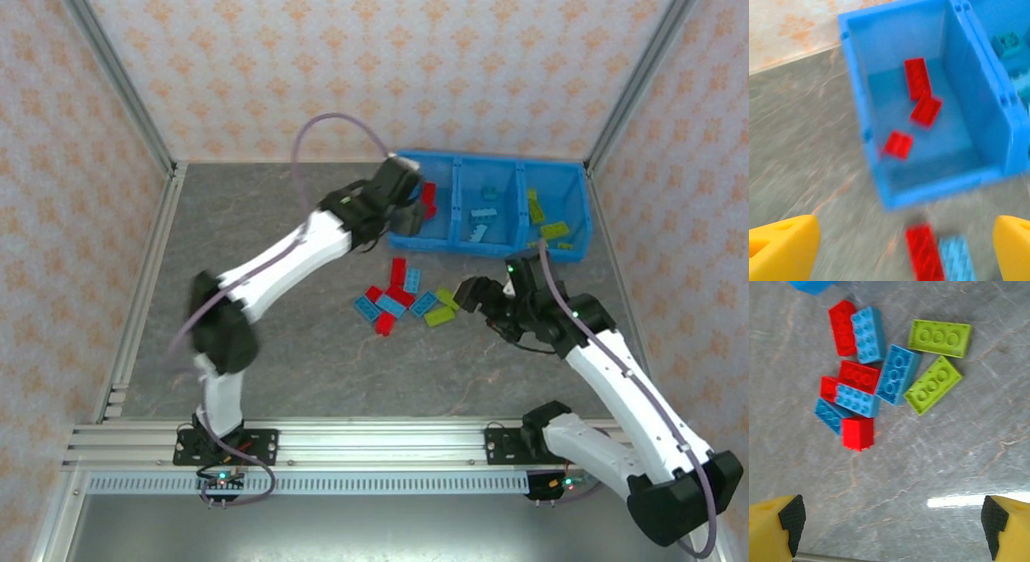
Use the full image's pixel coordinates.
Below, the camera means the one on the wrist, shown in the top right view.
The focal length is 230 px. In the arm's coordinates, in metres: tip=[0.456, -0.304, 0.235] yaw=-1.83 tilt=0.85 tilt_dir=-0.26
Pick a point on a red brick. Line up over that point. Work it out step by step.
Red brick: at (924, 252)
Going straight down, the gripper lands at: (907, 234)
Error right in the picture ≈ 0.020 m
Error up in the picture ≈ -0.020 m
Picture right, in the arm's axes = (cos(yaw), sin(yaw)) = (cos(-1.83), sin(-1.83)) = (-0.256, -0.967)
Picture up, in the arm's axes = (-sin(yaw), cos(yaw)) = (0.967, -0.256)
Move = error right × picture right + error up × picture up = 0.020 × (-0.256, -0.967) + (-0.020) × (0.967, -0.256) = (-0.024, -0.014) m
Goal = tip + move = (0.456, -0.304) + (-0.024, -0.014) = (0.432, -0.318) m
Distance to move = √((-0.024)² + (-0.014)²) = 0.028 m
Lined up before the move (within 0.02 m)? 0.028 ≥ 0.02, so no
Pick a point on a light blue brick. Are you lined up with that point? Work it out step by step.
Light blue brick: at (957, 261)
Going straight down, the gripper lands at: (907, 234)
Error right in the picture ≈ 0.057 m
Error up in the picture ≈ -0.030 m
Picture right, in the arm's axes = (cos(yaw), sin(yaw)) = (cos(-1.83), sin(-1.83)) = (-0.256, -0.967)
Picture up, in the arm's axes = (-sin(yaw), cos(yaw)) = (0.967, -0.256)
Move = error right × picture right + error up × picture up = 0.057 × (-0.256, -0.967) + (-0.030) × (0.967, -0.256) = (-0.044, -0.047) m
Goal = tip + move = (0.456, -0.304) + (-0.044, -0.047) = (0.412, -0.351) m
Distance to move = √((-0.044)² + (-0.047)²) = 0.064 m
Lined up (within 0.02 m)? 0.064 ≥ 0.02, so no
